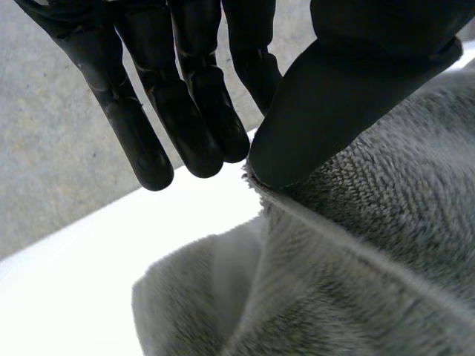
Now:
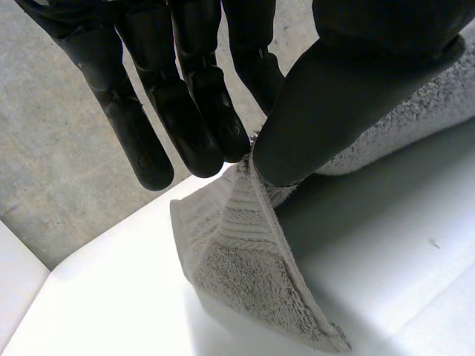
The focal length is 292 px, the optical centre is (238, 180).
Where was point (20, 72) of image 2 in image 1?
out of view
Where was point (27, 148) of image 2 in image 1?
out of view
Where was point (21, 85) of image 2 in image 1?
out of view
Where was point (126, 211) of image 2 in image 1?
[31, 238]
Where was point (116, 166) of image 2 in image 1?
[24, 187]
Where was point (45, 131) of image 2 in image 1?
out of view
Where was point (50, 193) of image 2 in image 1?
out of view
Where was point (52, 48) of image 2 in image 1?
out of view
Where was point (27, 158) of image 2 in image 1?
out of view
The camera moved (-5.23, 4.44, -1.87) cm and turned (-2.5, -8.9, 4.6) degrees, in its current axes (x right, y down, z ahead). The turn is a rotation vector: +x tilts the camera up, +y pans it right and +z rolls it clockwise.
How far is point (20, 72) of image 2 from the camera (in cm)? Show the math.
Same point in image 1: out of view, so can't triangulate
Estimated depth ≈ 51.6 cm
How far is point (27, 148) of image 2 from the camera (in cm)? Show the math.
Same point in image 1: out of view, so can't triangulate
Estimated depth ≈ 54.1 cm
